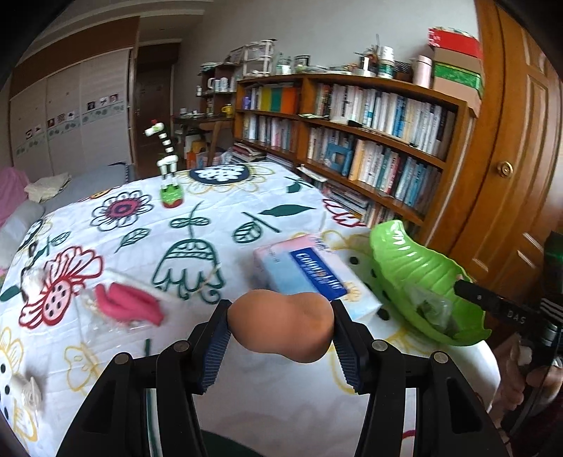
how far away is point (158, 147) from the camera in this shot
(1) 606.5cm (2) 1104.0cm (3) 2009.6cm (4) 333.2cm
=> (4) 333.2cm
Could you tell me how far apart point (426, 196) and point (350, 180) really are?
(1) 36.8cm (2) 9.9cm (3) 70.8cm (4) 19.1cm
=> (1) 36.8cm
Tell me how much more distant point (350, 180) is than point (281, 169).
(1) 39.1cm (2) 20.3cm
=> (1) 39.1cm
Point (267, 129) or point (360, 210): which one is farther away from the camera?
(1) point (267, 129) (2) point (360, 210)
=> (1) point (267, 129)
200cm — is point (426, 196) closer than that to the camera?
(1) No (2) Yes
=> (2) Yes
